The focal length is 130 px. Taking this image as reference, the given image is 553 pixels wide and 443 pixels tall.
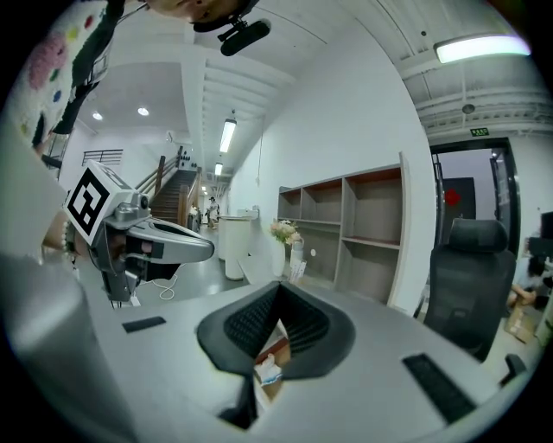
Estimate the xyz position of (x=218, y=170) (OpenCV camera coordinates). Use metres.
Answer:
(-1.965, -1.528, 3.775)

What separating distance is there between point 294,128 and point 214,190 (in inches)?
160.68

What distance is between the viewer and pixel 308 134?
0.959 metres

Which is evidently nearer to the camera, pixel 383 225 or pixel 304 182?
pixel 383 225

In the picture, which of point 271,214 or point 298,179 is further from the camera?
point 271,214

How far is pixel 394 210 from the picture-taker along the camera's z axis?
0.438 m

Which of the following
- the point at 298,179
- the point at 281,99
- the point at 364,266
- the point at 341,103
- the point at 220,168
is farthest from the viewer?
the point at 220,168

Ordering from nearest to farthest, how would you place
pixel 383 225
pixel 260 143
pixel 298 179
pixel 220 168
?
1. pixel 383 225
2. pixel 298 179
3. pixel 260 143
4. pixel 220 168

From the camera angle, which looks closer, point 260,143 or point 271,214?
point 271,214

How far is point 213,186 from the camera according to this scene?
4312 mm

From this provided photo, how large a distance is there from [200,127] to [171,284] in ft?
8.761

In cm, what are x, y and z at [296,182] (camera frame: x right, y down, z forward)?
(13.9, -30.0, 108.4)

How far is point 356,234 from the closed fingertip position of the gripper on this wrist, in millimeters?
609

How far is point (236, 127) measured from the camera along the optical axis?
2.328m

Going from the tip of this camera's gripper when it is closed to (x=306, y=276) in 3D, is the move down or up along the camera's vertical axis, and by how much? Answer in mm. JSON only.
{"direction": "down", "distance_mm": 298}

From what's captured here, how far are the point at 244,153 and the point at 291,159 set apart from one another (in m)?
2.204

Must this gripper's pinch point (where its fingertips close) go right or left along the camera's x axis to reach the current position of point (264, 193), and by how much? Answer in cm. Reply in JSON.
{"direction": "left", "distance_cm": 19.7}

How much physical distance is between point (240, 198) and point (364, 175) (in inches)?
108.74

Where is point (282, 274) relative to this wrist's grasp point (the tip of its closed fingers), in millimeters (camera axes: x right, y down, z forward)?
(17, 284, 639)

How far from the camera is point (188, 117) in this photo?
1611 mm

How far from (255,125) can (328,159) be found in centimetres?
224.3

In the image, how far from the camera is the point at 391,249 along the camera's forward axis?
1.446 feet

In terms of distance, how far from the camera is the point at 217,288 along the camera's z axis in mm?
1190

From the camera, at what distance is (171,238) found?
120mm

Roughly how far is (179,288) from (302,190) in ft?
4.834

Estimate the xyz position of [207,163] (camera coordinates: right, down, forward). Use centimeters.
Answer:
(-245.7, -187.2, 391.4)

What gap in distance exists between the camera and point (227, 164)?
4.120m
